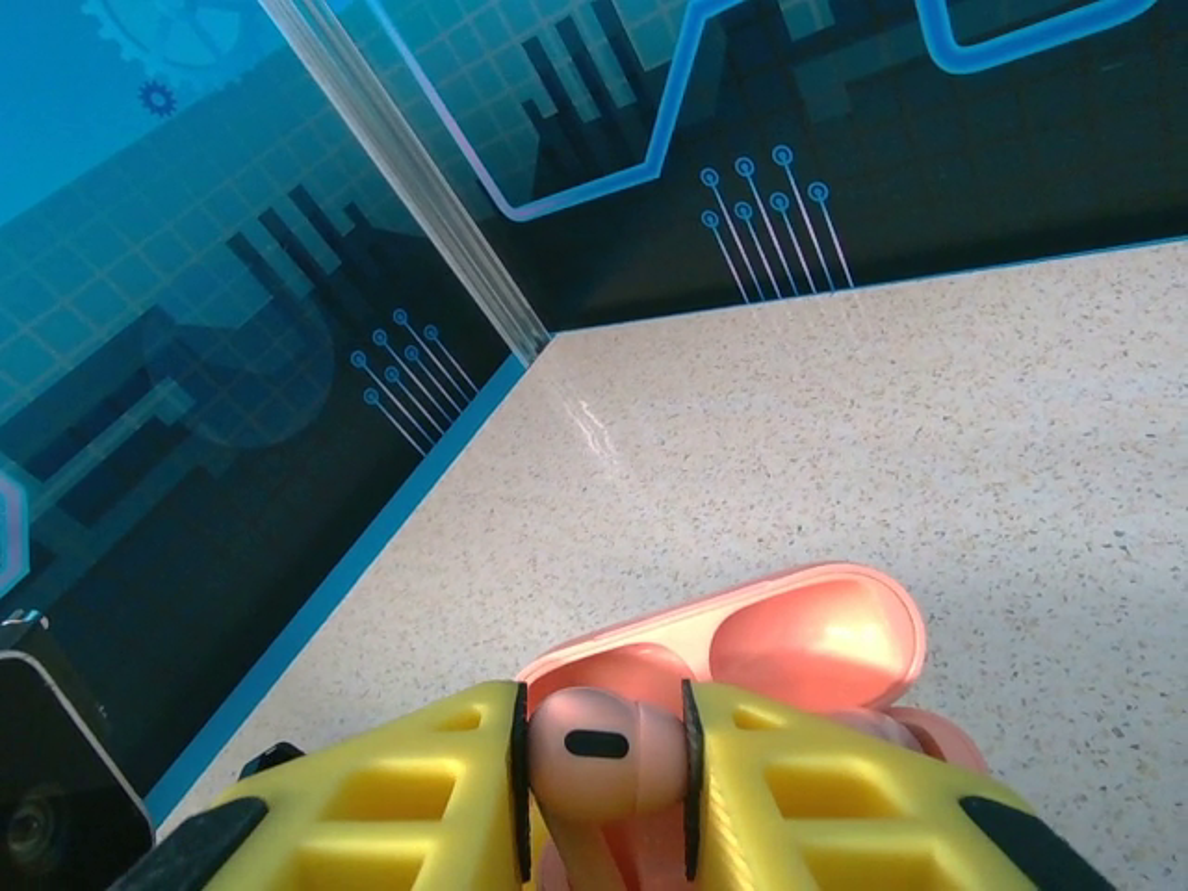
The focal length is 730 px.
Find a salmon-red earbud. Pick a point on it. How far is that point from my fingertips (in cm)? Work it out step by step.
Where the fingertips would meet: pixel (607, 722), depth ≈ 9.3 cm
Salmon-red earbud: pixel (598, 748), depth ≈ 8.1 cm
Forward = object depth − fingertip depth = 8.1 − 9.3 = -1.2 cm
Right of the fingertips ≈ -0.1 cm
Down from the fingertips ≈ -0.2 cm
Straight-line distance = √(forward² + right² + down²) = √((-1.2)² + (-0.1)² + (-0.2)²) = 1.2 cm
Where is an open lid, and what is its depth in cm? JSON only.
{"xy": [817, 641], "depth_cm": 9.9}
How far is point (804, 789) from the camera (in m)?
0.070
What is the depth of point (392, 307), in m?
0.831
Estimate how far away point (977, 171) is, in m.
0.540
